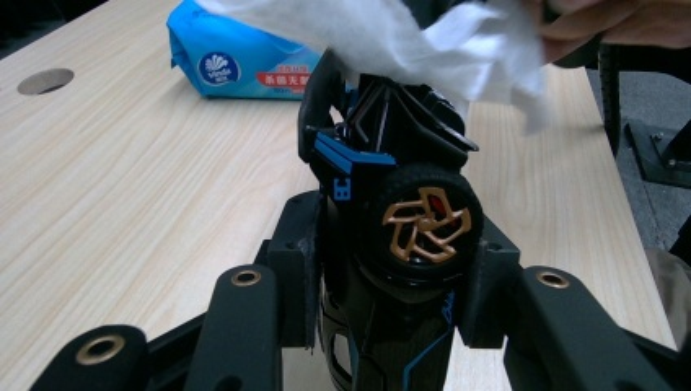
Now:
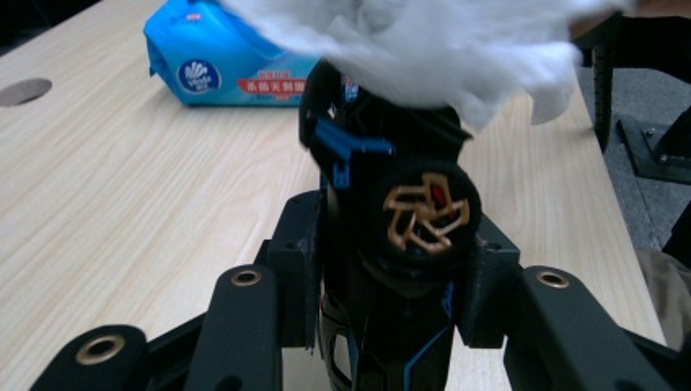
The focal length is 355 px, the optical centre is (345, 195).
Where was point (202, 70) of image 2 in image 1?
[223, 63]
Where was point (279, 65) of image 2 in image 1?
[297, 59]
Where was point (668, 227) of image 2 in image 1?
[675, 231]
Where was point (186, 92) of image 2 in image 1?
[205, 83]
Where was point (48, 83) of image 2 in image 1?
[70, 74]
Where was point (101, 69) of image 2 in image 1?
[121, 60]
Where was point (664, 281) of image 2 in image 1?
[670, 279]
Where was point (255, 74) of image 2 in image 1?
[273, 67]
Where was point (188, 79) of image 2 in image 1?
[208, 71]
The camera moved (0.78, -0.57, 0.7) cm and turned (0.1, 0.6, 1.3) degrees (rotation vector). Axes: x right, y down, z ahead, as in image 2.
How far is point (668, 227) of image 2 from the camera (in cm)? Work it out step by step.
In image 1: (675, 231)
Lens distortion: small
With the camera's turn undone = (675, 231) rotated by (-0.1, -0.6, -1.3) degrees = (669, 224)
Shift in y = 224 − 227 = -3 px, too small to triangulate
Estimated depth ≈ 97.6 cm
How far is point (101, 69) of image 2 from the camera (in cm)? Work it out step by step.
In image 1: (121, 60)
Lens distortion: small
With the camera's turn undone = (121, 60) rotated by (-0.1, -0.6, -1.3) degrees = (113, 65)
Shift in x = 113 − 101 = 12 px
Pixels from centre = 113 − 345 = -232 px
Depth = (focal length × move right − pixels from centre × move ahead) / shift = (355 × 0.78 − (-232) × 0.7) / 12 = (276.9 − (-162.4)) / 12 = 439.3 / 12 = 36.6 cm
